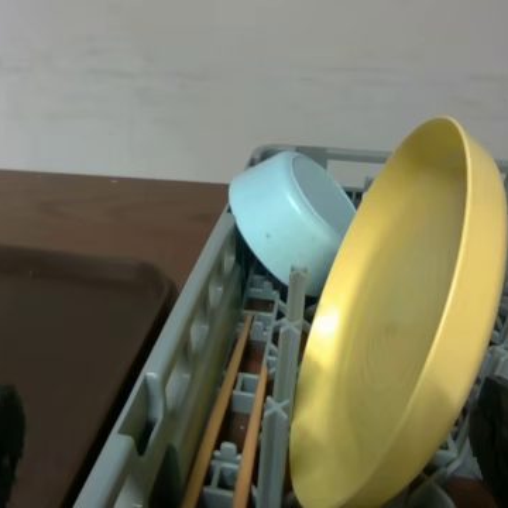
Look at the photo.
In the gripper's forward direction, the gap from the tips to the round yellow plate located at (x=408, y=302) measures 5 inches.
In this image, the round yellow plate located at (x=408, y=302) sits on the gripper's right.
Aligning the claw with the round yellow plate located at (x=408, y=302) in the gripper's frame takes 3 inches right and 2 inches down.
